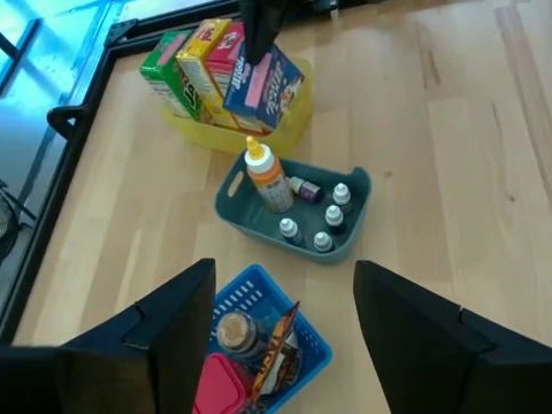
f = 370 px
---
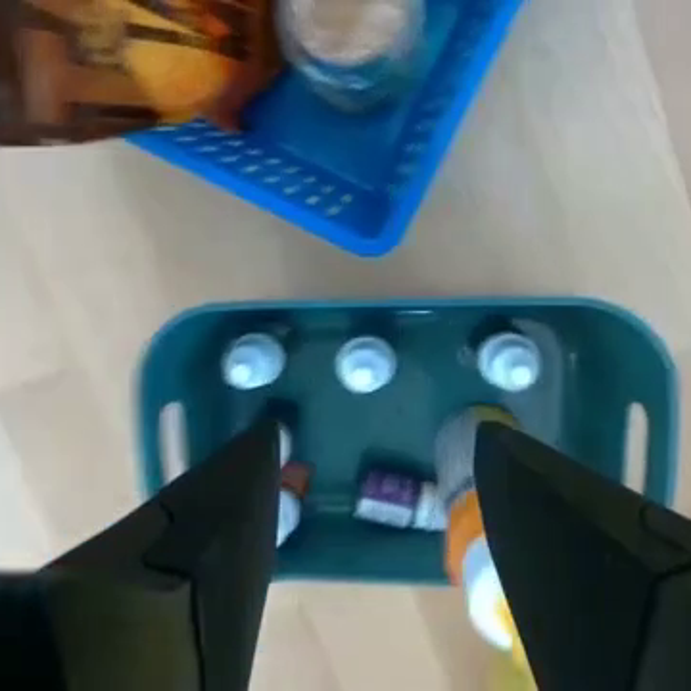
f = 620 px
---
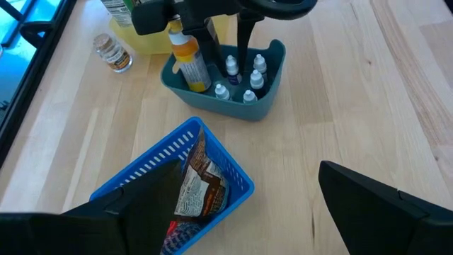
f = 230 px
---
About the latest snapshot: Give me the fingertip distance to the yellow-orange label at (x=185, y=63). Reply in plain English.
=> Measured at the fingertips, my distance to the yellow-orange label at (x=185, y=63) is 230 millimetres.
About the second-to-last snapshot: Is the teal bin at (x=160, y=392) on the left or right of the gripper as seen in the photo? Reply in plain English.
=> Compared with the jaws, the teal bin at (x=160, y=392) is off to the left.
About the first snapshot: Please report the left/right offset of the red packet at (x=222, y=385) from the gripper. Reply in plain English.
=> Seen from the wrist camera, the red packet at (x=222, y=385) is offset from the fingertips by 32 millimetres to the left.
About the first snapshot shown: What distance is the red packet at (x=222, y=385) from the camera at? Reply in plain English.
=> The distance between the lens and the red packet at (x=222, y=385) is 293 millimetres.
